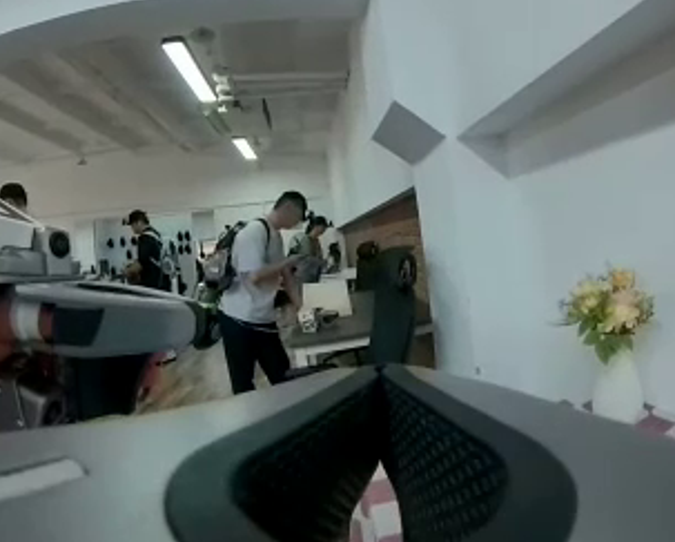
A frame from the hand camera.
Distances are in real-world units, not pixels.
Distance (pixel [85, 324], pixel [161, 132]): 6354 mm
far object pixel [404, 132] vs pixel [622, 418]: pixel [404, 132]
spatial distance pixel [615, 108] to pixel [404, 132]: 720 mm
